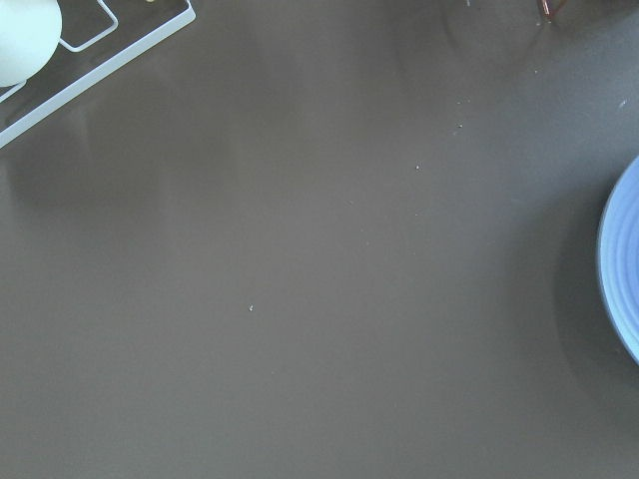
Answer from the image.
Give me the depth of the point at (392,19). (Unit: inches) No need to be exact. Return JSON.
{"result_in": 15}
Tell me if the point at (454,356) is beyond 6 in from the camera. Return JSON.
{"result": true}
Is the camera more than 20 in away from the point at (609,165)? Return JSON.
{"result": false}
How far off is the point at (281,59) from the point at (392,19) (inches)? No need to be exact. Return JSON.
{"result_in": 4}
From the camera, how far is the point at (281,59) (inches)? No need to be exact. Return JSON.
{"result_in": 15}
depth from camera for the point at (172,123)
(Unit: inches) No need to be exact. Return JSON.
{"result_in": 15}
